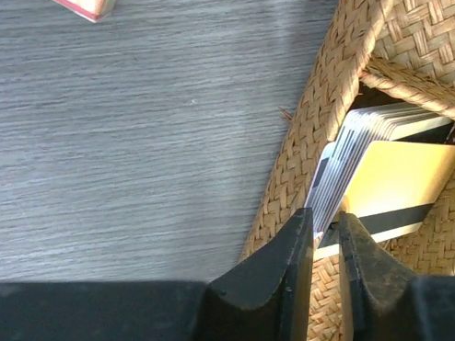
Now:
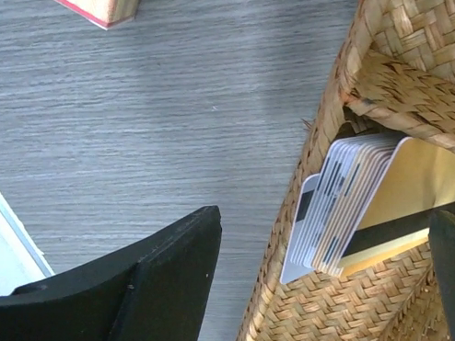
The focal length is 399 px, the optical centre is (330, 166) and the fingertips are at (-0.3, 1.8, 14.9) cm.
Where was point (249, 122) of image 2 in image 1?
[228, 114]
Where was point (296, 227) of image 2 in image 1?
[312, 192]
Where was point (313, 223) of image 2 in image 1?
[326, 188]
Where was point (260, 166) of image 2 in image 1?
[237, 157]
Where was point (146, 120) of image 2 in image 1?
[118, 118]
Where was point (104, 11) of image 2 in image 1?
[93, 3]
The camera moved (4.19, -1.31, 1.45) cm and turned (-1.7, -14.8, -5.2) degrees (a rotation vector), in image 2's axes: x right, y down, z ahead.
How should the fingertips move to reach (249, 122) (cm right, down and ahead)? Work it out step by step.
In image 1: (228, 114)
Lens distortion: small
With the camera's turn undone = (228, 114) rotated by (1.7, 14.8, 5.2) degrees = (338, 99)
Parallax in x = 338 − 249 = 89 px
Pixels from centre = 338 − 330 = 8 px
Depth = (focal length × move right − pixels from centre × move ahead) / parallax = (399 × 4.19 − 8 × 1.45) / 89 = (1671.81 − 11.6) / 89 = 1660.21 / 89 = 18.7 cm
Right of the camera = (x − centre x) × depth / focal length = (249 − 330) × 18.7 / 399 = -3.8 cm
Down from the camera = (y − centre y) × depth / focal length = (122 − 166) × 18.7 / 399 = -2.1 cm
From the fingertips = (right, down, depth) − fingertips = (-3.8, -2.1, 18.7) − (-0.3, 1.8, 14.9) = (-3.5, -3.9, 3.8) cm
If I closed now, would that point be between the fingertips? no
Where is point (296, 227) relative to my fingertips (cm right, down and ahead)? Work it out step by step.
In image 1: (312, 192)
Lens distortion: small
With the camera's turn undone = (312, 192) rotated by (1.7, 14.8, 5.2) degrees = (414, 183)
Parallax in x = 414 − 296 = 118 px
Pixels from centre = 414 − 330 = 84 px
Depth = (focal length × move right − pixels from centre × move ahead) / parallax = (399 × 4.19 − 84 × 1.45) / 118 = (1671.81 − 121.8) / 118 = 1550.01 / 118 = 13.1 cm
Right of the camera = (x − centre x) × depth / focal length = (296 − 330) × 13.1 / 399 = -1.1 cm
Down from the camera = (y − centre y) × depth / focal length = (227 − 166) × 13.1 / 399 = 2.0 cm
From the fingertips = (right, down, depth) − fingertips = (-1.1, 2.0, 13.1) − (-0.3, 1.8, 14.9) = (-0.8, 0.2, -1.8) cm
If I closed now, would that point be between the fingertips? maybe
